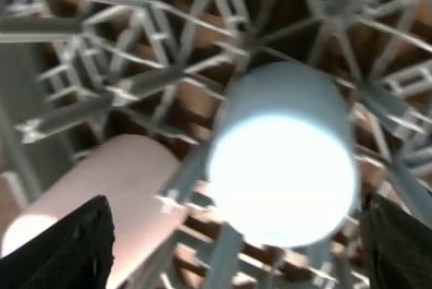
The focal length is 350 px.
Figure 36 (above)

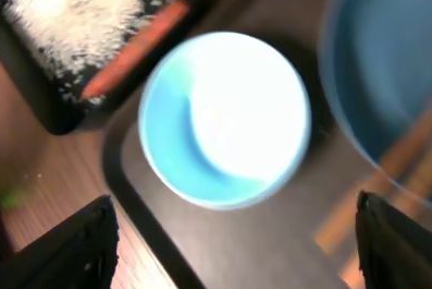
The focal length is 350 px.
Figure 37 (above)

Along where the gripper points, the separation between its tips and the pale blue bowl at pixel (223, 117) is 185mm.
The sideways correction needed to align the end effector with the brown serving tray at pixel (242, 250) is 10mm right.
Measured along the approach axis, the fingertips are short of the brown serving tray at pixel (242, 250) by 123mm.
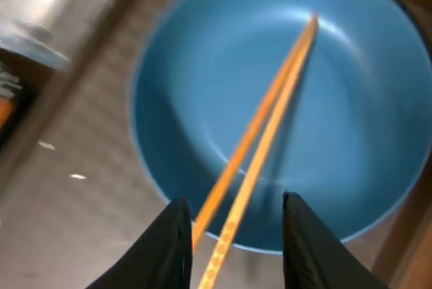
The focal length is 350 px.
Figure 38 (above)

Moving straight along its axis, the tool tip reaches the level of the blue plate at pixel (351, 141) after 154mm.
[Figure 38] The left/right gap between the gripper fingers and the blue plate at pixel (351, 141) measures 91mm right.
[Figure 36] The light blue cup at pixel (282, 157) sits 50mm from the gripper's fingertips.
